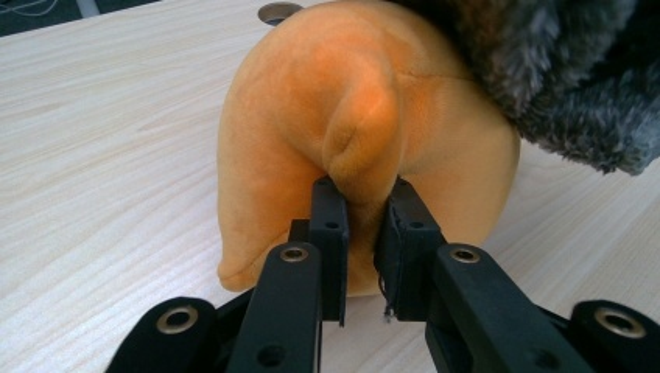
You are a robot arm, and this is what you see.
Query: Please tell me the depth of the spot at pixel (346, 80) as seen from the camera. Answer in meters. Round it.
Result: Around 0.08 m
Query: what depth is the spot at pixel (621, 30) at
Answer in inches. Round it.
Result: Around 3 in
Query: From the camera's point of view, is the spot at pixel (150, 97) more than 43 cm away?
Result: No
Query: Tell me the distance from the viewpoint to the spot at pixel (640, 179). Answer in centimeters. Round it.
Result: Around 24 cm
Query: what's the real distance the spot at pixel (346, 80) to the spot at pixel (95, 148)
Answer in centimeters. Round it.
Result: Around 21 cm
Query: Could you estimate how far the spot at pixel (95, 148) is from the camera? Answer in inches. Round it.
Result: Around 9 in
